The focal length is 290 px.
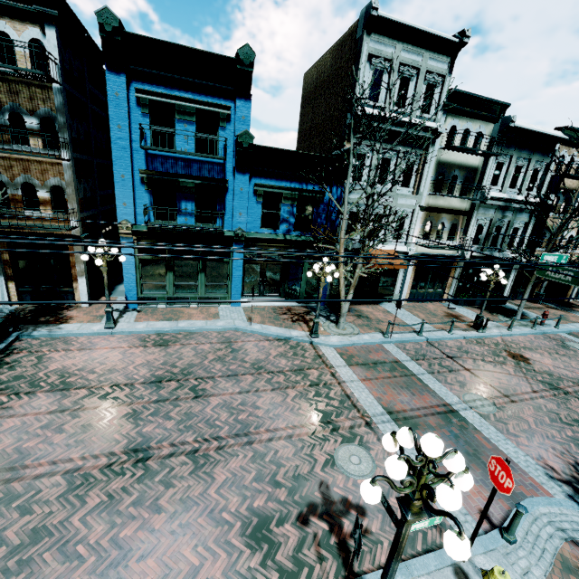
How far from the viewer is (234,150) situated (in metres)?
13.2

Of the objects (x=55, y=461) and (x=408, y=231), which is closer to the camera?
(x=55, y=461)

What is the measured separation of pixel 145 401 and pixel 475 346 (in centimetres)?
1475

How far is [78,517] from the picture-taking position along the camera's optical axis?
218 inches

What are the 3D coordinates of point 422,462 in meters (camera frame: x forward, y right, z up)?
(3.34, 1.54, -2.00)

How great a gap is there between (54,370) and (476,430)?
1349 centimetres

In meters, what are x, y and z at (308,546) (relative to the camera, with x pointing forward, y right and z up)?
(5.46, 0.35, -4.86)

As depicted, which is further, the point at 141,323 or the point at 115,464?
the point at 141,323

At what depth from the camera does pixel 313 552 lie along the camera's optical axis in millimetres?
5391

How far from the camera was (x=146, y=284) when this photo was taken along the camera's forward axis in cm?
1427

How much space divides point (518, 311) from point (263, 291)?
1580 cm

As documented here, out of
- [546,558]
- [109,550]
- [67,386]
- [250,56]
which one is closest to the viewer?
[109,550]

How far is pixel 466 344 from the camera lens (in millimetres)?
14609

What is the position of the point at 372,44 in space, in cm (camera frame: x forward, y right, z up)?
(1360, 389, 1150)

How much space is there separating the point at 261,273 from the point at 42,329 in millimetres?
9934

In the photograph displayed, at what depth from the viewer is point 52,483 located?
6.06 m

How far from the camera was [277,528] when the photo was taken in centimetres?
570

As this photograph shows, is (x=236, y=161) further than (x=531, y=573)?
Yes

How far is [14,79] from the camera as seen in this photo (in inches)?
418

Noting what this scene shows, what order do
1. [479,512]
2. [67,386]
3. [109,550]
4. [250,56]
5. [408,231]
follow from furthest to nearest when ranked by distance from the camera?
[408,231]
[250,56]
[67,386]
[479,512]
[109,550]

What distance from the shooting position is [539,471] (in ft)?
25.1

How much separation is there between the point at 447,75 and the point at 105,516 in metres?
21.6

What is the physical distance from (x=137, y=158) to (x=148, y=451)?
1139cm
